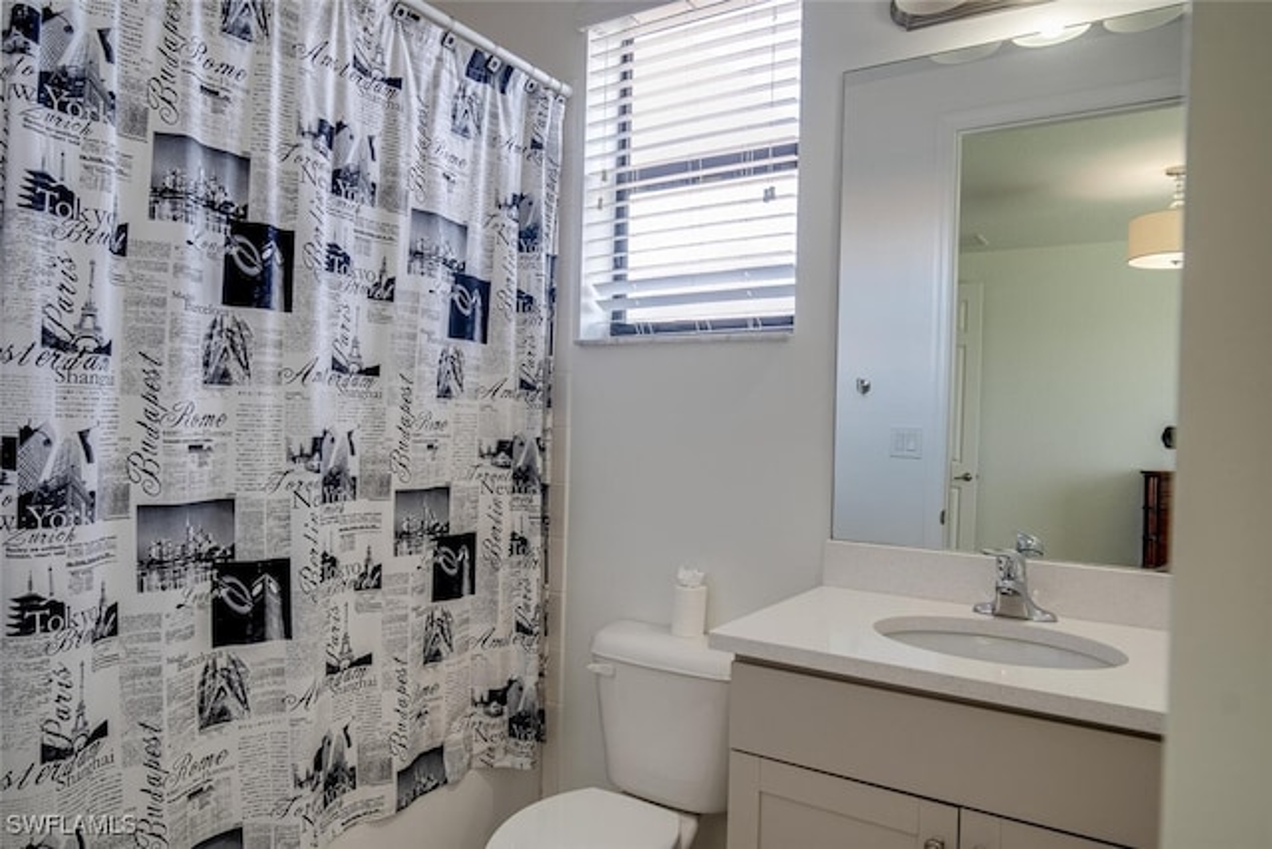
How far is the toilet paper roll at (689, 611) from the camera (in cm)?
177.1
